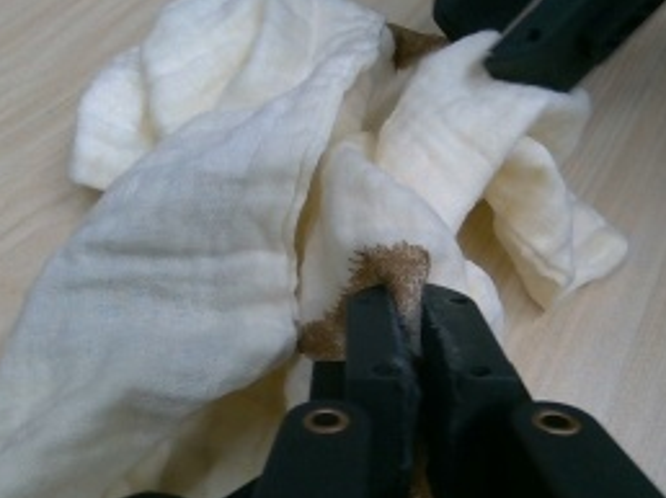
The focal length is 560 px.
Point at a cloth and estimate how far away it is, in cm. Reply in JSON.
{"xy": [290, 161], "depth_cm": 10.0}
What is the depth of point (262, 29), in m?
0.148
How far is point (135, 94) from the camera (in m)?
0.146
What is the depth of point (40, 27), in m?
0.179
